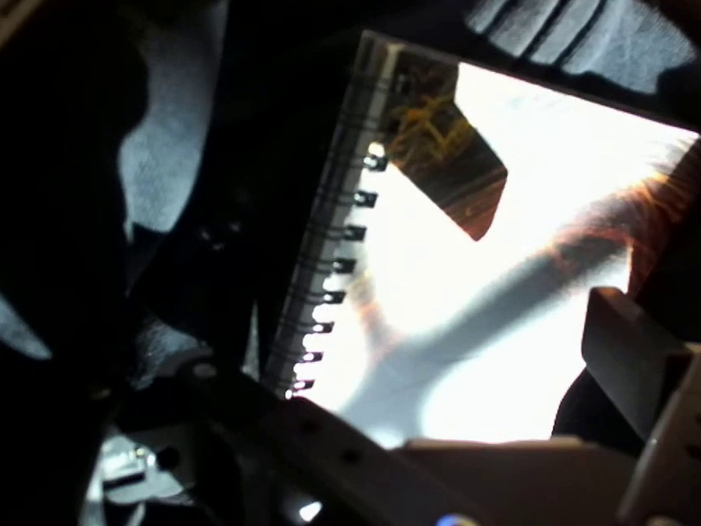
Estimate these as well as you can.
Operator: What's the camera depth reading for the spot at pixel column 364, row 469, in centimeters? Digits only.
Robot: 8.2
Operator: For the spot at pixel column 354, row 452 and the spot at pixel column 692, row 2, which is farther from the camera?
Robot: spot at pixel column 692, row 2
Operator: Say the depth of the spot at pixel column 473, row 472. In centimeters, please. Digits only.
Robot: 9.2
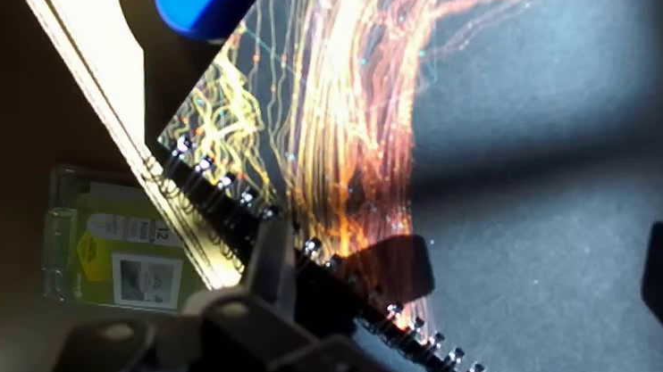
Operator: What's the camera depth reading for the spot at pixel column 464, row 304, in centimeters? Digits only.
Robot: 21.8
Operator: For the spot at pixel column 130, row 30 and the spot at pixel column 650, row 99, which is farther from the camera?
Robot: spot at pixel column 130, row 30
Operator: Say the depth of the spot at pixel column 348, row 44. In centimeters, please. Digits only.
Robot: 20.5
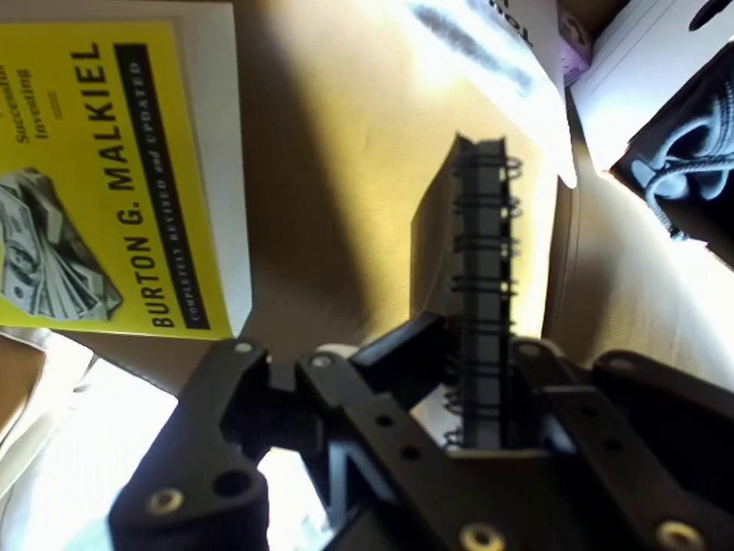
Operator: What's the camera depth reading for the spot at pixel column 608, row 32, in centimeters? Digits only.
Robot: 57.9
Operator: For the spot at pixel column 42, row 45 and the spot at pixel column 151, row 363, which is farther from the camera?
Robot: spot at pixel column 151, row 363
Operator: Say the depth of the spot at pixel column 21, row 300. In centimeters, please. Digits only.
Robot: 24.6
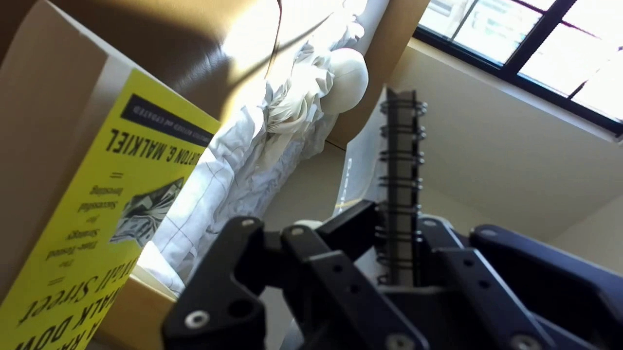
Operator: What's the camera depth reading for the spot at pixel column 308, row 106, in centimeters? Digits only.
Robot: 104.6
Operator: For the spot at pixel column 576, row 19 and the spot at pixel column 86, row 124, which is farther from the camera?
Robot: spot at pixel column 576, row 19
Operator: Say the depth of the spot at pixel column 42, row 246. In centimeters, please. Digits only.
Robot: 14.4
